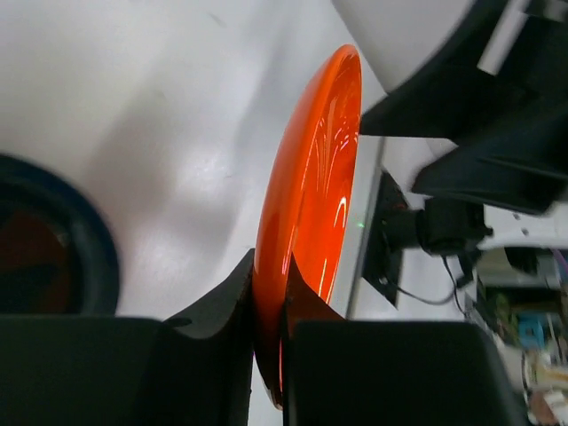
- which nearer point (x=295, y=130) or point (x=280, y=34): point (x=295, y=130)
- which nearer point (x=139, y=61) or point (x=20, y=59): point (x=20, y=59)
- which nearer point (x=114, y=161) or point (x=63, y=219): point (x=63, y=219)
- true distance point (x=63, y=219) to point (x=280, y=34) (cm): 33
- point (x=121, y=307) camera distance (cm): 25
